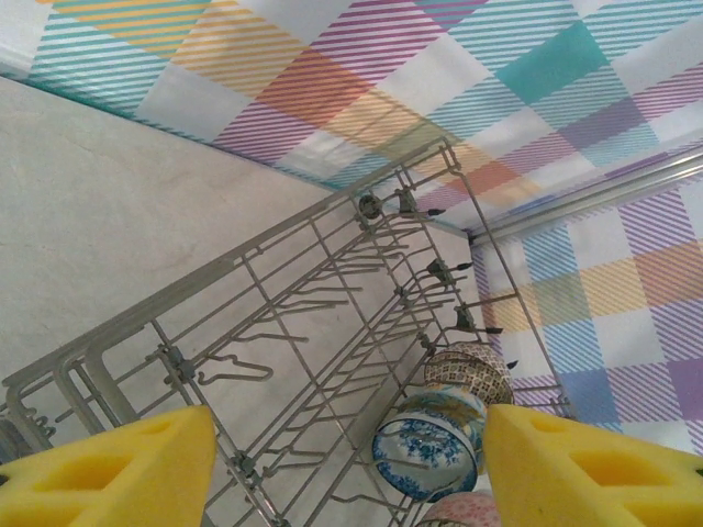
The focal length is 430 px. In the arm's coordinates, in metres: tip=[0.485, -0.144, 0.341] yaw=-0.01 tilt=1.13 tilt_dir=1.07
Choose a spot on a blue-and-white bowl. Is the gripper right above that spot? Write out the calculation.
Blue-and-white bowl: pixel (428, 455)
Where the gripper would land: (20, 465)
Gap right in the picture ≈ 0.332 m
Gap up in the picture ≈ 0.013 m
Picture right, in the arm's axes = (cos(yaw), sin(yaw)) = (cos(-0.01), sin(-0.01)) = (1.000, -0.010)
Picture up, in the arm's axes = (-sin(yaw), cos(yaw)) = (0.010, 1.000)
Move = gap right * picture right + gap up * picture up = 0.332 * (1.000, -0.010) + 0.013 * (0.010, 1.000) = (0.332, 0.010) m
New position = tip + move = (0.485, -0.144) + (0.332, 0.010) = (0.817, -0.134) m
Distance to move = sqrt(0.332^2 + 0.010^2) = 0.332 m
Lined up (within 0.02 m)? 0.332 >= 0.02, so no
